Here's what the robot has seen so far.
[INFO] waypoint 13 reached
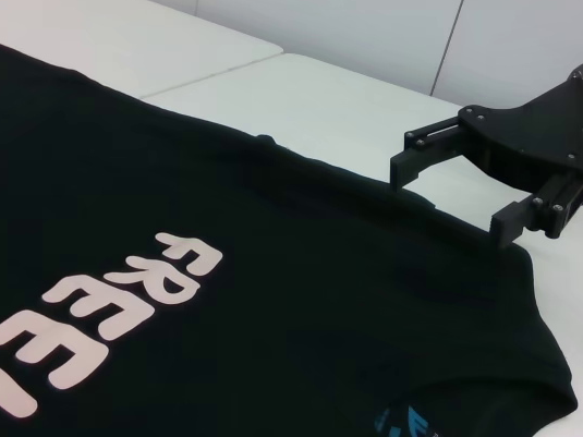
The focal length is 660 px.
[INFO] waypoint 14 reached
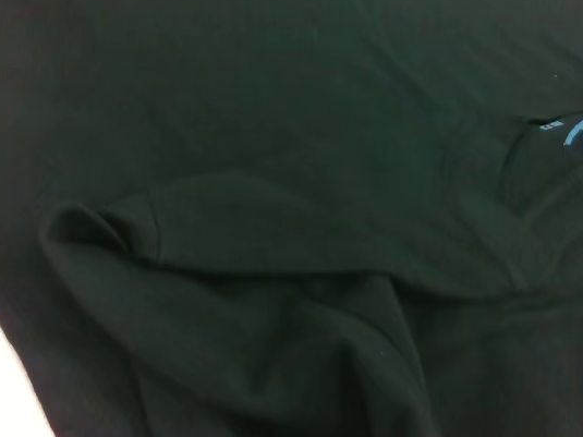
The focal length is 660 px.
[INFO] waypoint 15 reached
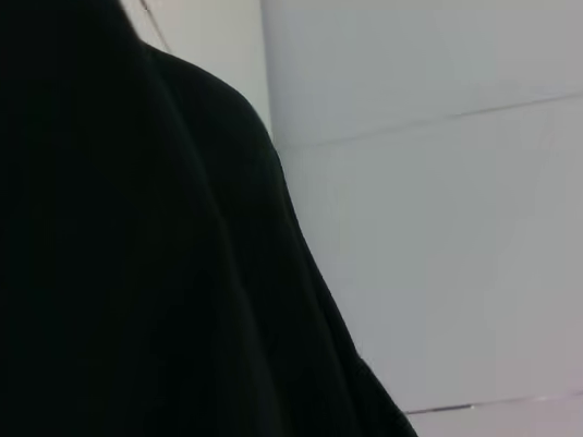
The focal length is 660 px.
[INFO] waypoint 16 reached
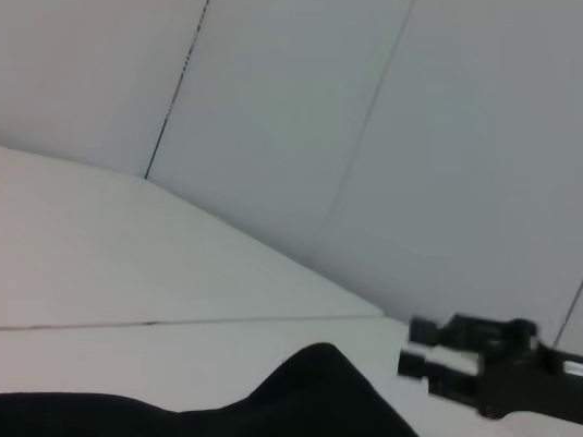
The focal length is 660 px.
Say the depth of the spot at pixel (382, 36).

1.008 metres.

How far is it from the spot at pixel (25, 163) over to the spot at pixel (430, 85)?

0.597 metres.

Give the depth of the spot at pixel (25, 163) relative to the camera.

0.957 metres.

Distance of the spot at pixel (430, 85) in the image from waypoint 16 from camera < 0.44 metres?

No.

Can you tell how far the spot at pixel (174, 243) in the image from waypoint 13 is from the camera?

0.413 metres.

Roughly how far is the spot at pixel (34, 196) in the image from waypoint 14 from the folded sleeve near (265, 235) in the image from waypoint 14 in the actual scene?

0.094 metres.

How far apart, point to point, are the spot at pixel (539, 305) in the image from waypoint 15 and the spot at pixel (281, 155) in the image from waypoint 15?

0.373 metres.

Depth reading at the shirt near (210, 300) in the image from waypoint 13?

0.370 metres.

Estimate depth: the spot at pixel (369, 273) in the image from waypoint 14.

0.282 metres.

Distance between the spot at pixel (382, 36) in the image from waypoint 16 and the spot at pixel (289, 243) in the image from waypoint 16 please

0.352 metres.

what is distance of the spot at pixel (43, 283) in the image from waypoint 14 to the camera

0.242 metres.

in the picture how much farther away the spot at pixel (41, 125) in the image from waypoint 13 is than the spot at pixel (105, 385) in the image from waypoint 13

0.219 metres.

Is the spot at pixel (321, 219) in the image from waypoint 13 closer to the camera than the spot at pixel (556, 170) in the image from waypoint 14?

No.

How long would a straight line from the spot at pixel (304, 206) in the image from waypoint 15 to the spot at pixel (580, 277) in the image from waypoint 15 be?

0.340 metres.

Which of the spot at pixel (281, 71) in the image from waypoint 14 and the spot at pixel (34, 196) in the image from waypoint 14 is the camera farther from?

The spot at pixel (281, 71) in the image from waypoint 14.

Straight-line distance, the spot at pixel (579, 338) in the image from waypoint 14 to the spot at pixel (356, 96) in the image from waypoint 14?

0.163 metres.

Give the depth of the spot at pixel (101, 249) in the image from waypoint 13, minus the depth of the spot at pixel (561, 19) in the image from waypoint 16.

-0.493 metres.

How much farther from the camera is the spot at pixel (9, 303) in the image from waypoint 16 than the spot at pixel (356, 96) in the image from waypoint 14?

0.133 metres.

